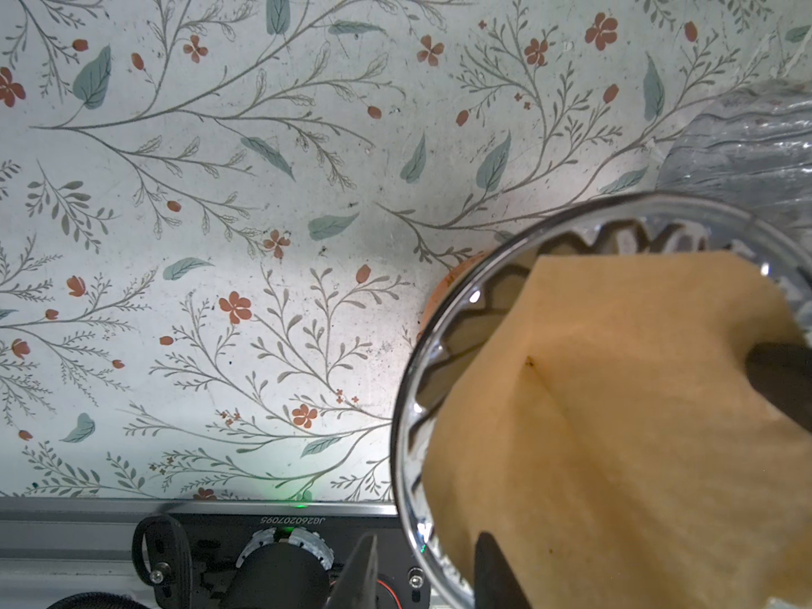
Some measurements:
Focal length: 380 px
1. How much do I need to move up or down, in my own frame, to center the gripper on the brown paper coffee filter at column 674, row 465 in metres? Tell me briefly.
Move 0.007 metres up.
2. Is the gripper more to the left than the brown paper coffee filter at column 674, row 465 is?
yes
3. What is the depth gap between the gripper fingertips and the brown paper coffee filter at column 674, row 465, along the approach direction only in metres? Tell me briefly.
The brown paper coffee filter at column 674, row 465: 0.022 metres.
